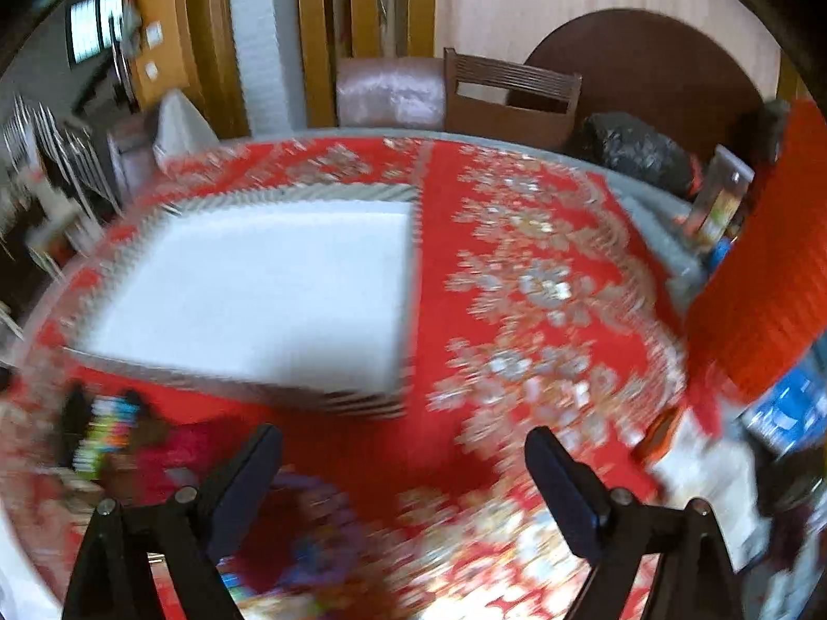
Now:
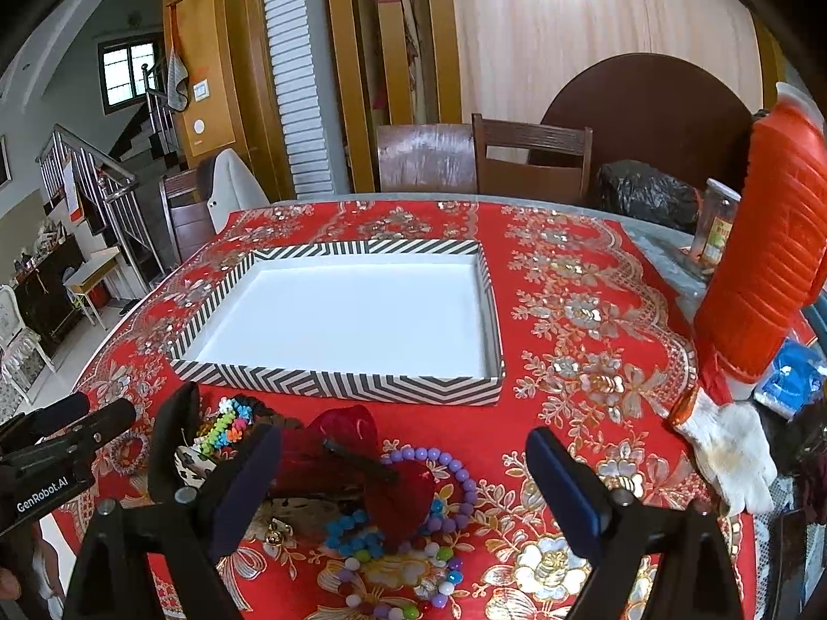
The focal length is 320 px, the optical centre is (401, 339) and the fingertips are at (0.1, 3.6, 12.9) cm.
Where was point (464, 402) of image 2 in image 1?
[357, 414]
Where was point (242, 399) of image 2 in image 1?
[132, 395]
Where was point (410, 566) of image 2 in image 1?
[285, 611]
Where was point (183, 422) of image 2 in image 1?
[72, 426]
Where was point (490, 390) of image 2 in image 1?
[384, 407]
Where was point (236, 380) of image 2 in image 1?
[122, 373]
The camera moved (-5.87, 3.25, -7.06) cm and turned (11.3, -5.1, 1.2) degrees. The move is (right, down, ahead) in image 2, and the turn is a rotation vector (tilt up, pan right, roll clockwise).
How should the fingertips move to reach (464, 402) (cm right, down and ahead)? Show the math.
In image 1: (357, 414)
Lens distortion: small
With the camera's turn undone = (357, 414) rotated by (-11.3, 5.1, -1.2) degrees = (386, 485)
Disparity in y = 485 - 402 = 83 px
Pixels from centre = 485 - 339 = 146 px
Depth = (focal length · move down - pixels from centre · move ahead) / disparity = (320 · 3.25 - 146 · (-7.06)) / 83 = (1040 - (-1030.76)) / 83 = 2070.76 / 83 = 24.9 cm
Right of the camera = (x - centre x) · depth / focal length = (464 - 401) · 24.9 / 320 = 4.9 cm
Down from the camera = (y - centre y) · depth / focal length = (402 - 339) · 24.9 / 320 = 4.9 cm
From the fingertips = (right, down, depth) - fingertips = (4.9, 4.9, 24.9) - (0.1, 3.6, 12.9) = (4.8, 1.3, 12.0) cm
Is that point where the fingertips would close? no
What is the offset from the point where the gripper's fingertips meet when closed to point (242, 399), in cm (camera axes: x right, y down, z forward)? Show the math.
In image 1: (132, 395)
Lens distortion: too large to triangulate
Depth by eye ≈ 26.3 cm
Right of the camera ≈ -14.5 cm
Down from the camera ≈ 5.4 cm
From the fingertips = (right, down, depth) - fingertips = (-14.5, 5.4, 26.3) - (0.1, 3.6, 12.9) = (-14.6, 1.8, 13.4) cm
Is that point where the fingertips would close? no
